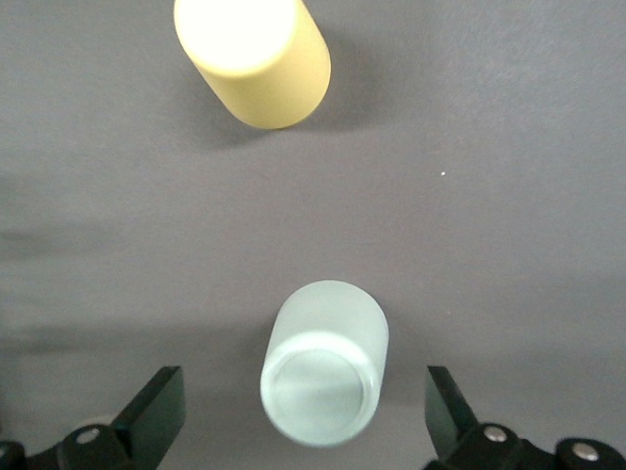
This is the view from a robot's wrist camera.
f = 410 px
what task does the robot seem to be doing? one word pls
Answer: Grasping
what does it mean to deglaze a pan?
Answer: Loosening browned bits with liquid
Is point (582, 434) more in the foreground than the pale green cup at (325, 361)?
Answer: No
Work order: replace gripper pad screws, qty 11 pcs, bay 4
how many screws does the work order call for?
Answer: The work order calls for 11 pcs.
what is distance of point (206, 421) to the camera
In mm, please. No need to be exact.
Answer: 285
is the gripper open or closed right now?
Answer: Open
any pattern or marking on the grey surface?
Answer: It's mostly plain grey with soft shadows and a tiny white speck.
